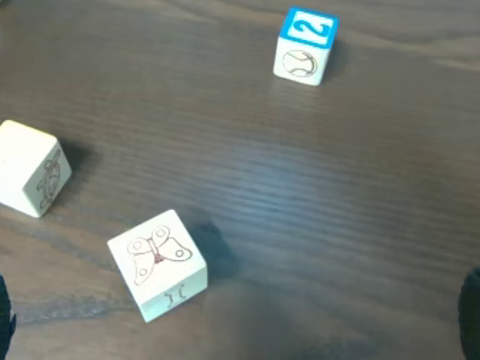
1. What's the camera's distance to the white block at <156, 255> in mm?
About 184 millimetres.
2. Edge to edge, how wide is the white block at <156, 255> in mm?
About 30 millimetres.
